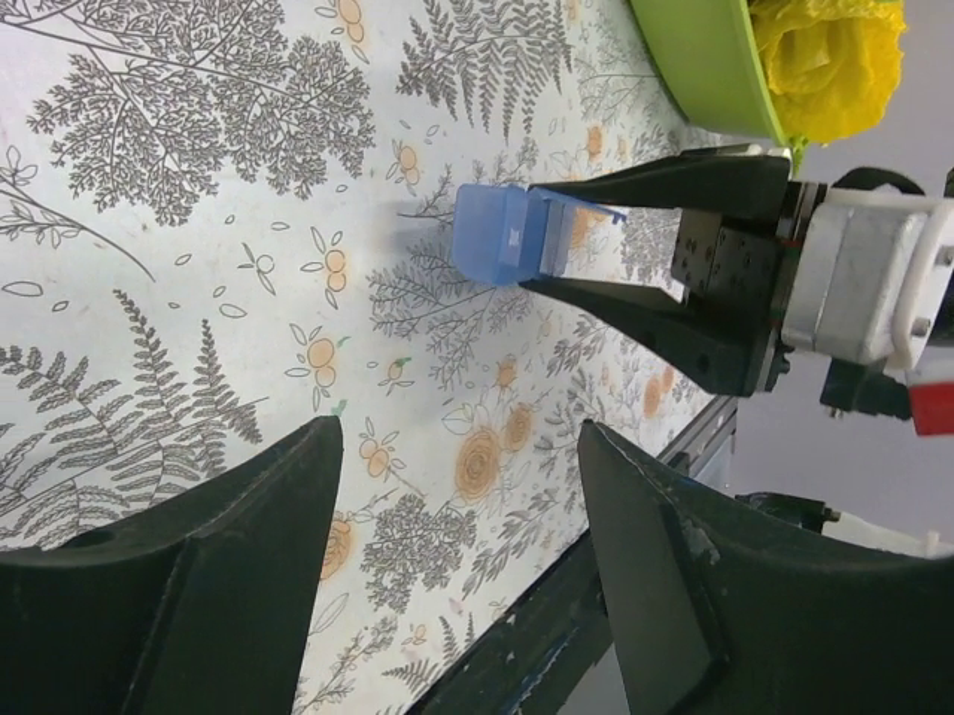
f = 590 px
Is the tool tip left of the strip seen at [500, 234]? (Y/N)
Y.

In gripper-forward terms, how far away is the strip seen at [500, 234] from the tips?
Approximately 10.5cm.

